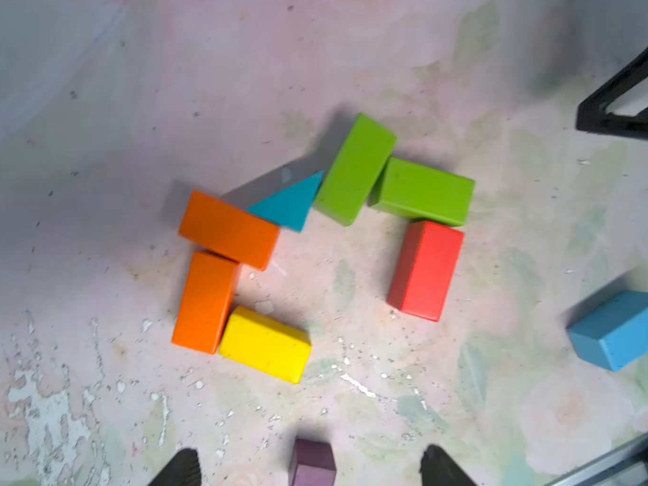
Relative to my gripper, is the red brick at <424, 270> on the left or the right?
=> Going by the photo, right.
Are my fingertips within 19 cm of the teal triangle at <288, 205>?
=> Yes
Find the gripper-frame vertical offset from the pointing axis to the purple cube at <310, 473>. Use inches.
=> The gripper should go 5.1 in down.
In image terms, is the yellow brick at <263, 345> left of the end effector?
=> Yes
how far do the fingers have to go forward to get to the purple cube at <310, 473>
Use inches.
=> About 2.8 in.
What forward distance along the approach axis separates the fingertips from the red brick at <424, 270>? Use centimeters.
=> Looks like 12.3 cm.
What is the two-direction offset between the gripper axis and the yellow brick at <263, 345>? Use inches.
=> Shift 1.2 in left and 2.0 in down.
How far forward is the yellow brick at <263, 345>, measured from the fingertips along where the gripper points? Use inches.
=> 4.0 in from the fingertips.
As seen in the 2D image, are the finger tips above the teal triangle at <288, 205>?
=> No.
